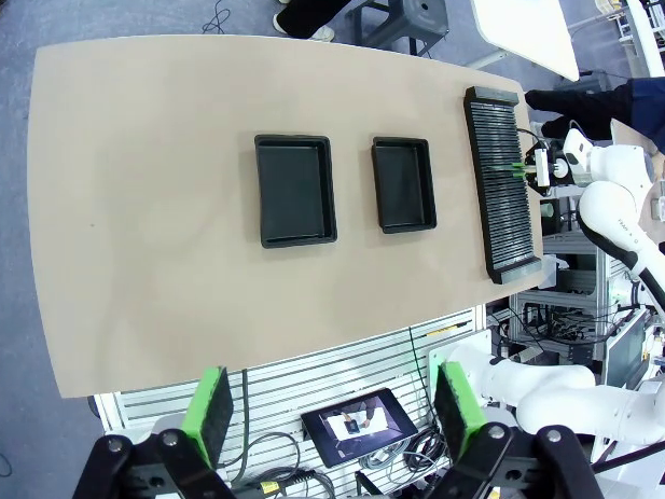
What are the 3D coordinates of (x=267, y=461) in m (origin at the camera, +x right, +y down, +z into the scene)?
(-0.151, 0.495, 0.808)

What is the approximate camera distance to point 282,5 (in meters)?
1.53

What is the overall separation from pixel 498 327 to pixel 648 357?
3.557 feet

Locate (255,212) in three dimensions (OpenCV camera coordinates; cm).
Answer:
(-13.0, -6.3, 65.4)

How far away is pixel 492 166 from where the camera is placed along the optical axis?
884 mm

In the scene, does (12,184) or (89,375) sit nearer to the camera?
(89,375)

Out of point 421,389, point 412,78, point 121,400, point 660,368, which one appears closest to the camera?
point 121,400

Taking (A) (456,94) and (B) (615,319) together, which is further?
(B) (615,319)

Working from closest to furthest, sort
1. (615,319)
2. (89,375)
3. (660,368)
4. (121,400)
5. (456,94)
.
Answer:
1. (89,375)
2. (121,400)
3. (456,94)
4. (615,319)
5. (660,368)

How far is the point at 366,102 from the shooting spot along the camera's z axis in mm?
748

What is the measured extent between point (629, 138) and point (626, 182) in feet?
4.12

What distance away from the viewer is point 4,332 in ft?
3.52

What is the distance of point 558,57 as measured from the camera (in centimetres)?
110.8

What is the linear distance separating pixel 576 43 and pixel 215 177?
157.02 inches

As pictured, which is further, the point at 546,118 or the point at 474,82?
the point at 546,118

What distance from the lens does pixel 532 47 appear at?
1032 millimetres

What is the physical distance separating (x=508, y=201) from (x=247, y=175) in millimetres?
649

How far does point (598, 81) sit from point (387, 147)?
262.5cm

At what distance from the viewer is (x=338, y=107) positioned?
2.361 feet

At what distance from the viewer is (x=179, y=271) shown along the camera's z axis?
59.6 cm

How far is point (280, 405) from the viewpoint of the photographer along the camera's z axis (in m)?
0.82

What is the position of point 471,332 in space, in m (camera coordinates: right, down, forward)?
(0.407, 0.242, 1.074)

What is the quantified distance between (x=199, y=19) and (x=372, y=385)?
4.992ft
